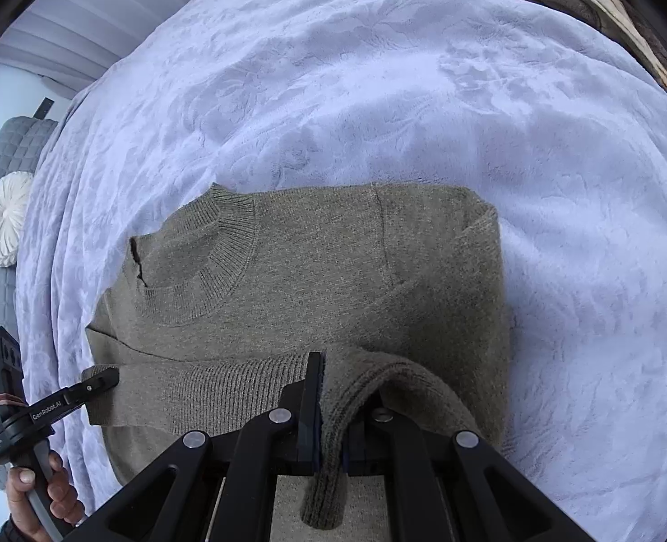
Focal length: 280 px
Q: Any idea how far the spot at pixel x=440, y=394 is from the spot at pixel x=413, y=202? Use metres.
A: My estimate is 0.089 metres.
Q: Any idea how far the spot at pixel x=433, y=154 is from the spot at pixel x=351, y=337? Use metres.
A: My estimate is 0.103 metres.
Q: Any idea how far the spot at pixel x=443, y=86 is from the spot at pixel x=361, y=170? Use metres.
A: My estimate is 0.076 metres.
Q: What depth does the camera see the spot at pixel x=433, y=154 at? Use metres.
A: Maybe 0.129 metres.
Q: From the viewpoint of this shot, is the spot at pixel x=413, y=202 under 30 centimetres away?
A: yep
